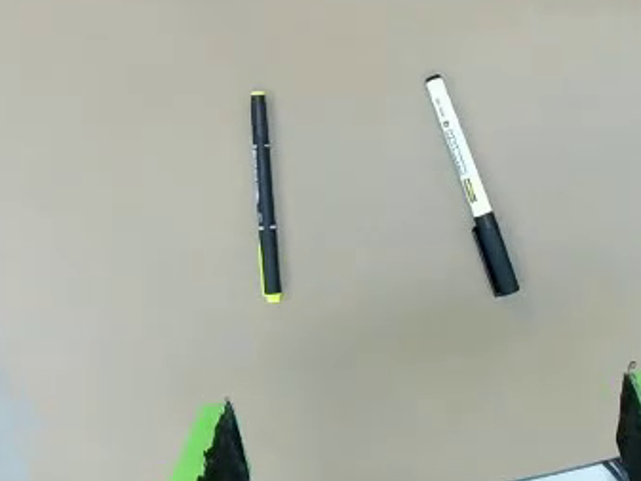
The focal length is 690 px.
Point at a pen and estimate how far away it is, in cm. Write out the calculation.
Position in the image: (489, 242)
Endpoints: (434, 75), (507, 293)
Apparent size = sqrt((507 - 434)**2 + (293 - 75)**2) = 230 px
True size ~ 13.7 cm
Distance from the camera = focal length * true size / apparent size = 690 * 13.7 / 230 = 41.1 cm
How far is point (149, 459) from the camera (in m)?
0.463
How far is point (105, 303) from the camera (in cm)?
46.5
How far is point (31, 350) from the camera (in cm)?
48.1
